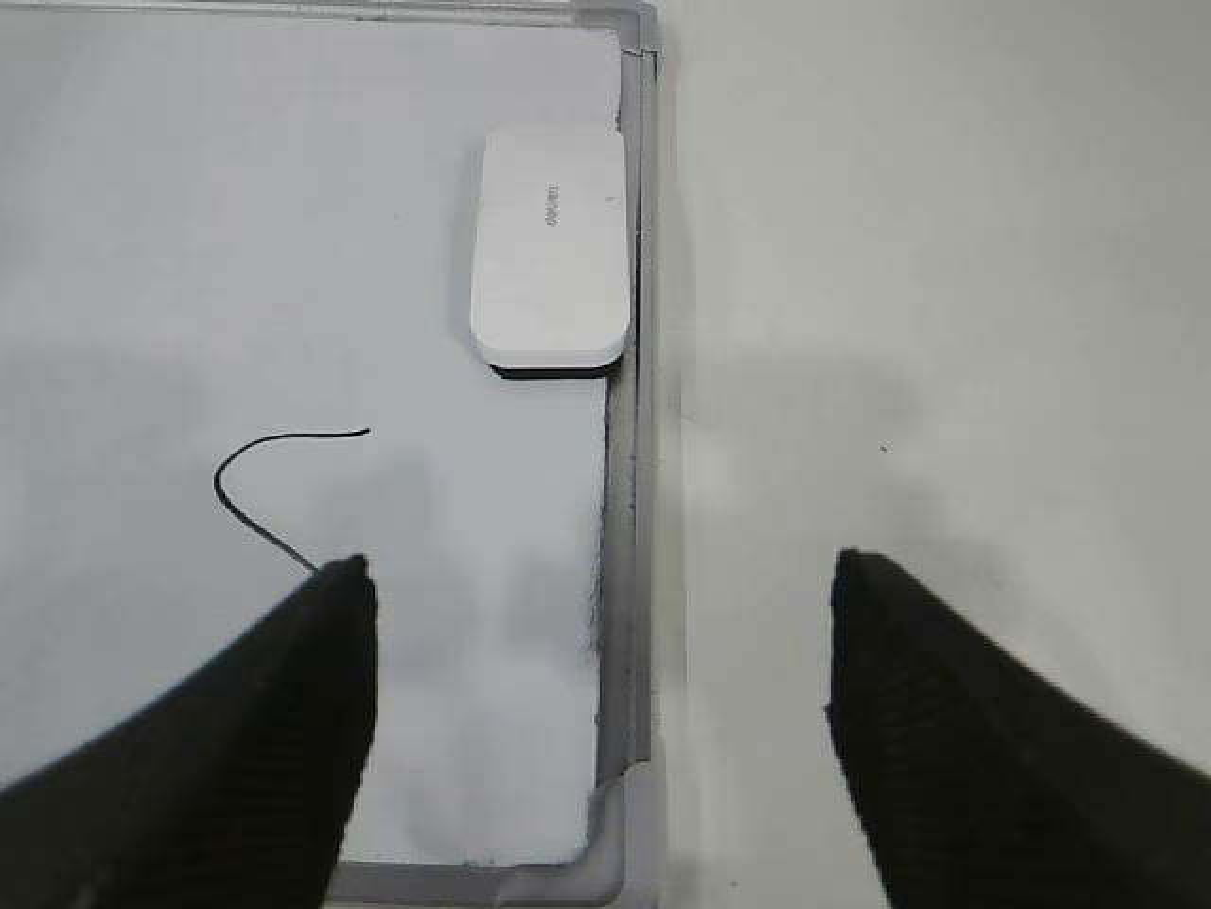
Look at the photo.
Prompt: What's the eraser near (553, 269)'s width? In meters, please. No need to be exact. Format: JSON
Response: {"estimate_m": 0.06}

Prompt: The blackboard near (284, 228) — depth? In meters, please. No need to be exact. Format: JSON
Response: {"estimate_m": 0.41}

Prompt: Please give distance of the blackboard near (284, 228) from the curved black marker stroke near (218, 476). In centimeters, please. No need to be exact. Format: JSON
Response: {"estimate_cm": 13}

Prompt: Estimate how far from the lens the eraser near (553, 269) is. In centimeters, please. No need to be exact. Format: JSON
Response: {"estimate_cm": 36}

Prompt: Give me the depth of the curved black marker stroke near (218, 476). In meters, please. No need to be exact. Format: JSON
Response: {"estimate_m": 0.34}

